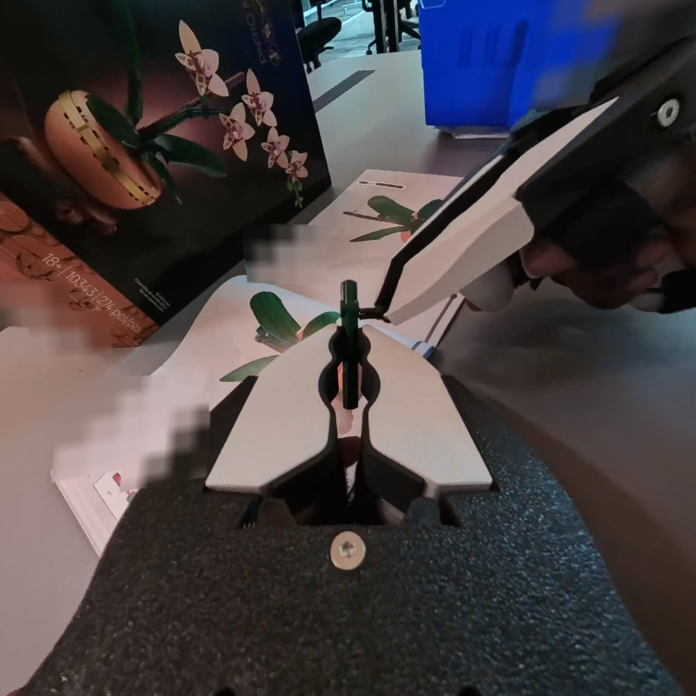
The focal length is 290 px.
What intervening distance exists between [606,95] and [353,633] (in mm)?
156

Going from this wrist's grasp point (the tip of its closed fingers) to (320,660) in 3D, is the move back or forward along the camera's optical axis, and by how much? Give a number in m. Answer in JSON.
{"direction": "back", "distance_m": 0.105}

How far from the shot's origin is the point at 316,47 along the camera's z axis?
2213 millimetres

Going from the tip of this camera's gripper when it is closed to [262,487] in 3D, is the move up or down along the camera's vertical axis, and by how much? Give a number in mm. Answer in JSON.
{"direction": "down", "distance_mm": 39}

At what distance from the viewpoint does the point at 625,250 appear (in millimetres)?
102

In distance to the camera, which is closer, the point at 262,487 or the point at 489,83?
the point at 262,487

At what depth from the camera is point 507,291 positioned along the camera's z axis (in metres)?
0.138

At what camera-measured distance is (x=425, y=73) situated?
299mm

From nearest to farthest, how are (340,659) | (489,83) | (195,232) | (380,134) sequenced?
(340,659), (195,232), (489,83), (380,134)

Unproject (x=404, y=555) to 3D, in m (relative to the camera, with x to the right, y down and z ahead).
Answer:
(0.009, 0.035, 0.049)

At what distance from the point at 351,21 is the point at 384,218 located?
5.324 meters

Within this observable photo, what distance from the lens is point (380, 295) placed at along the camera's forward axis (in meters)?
0.125

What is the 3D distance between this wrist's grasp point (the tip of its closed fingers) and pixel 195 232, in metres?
0.183

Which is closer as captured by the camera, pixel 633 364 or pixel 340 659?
pixel 340 659

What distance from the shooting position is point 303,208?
0.318 metres

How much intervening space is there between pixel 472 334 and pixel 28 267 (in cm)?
27.8

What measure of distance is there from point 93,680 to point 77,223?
0.239 metres

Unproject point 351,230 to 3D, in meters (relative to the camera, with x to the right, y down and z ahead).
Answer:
(0.004, -0.112, 0.277)

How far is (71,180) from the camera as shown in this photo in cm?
17.6

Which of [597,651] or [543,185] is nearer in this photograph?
[597,651]

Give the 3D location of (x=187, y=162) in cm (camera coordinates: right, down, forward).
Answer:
(-11.9, -13.8, 21.7)

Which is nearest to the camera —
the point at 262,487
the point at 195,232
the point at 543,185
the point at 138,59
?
the point at 262,487

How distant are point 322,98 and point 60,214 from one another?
52.2 centimetres

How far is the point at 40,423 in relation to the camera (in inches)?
8.70

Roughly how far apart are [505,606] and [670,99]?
0.121 meters

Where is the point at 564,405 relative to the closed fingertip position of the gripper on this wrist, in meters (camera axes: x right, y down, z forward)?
(0.112, 0.038, 0.007)

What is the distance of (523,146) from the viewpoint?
0.127 meters
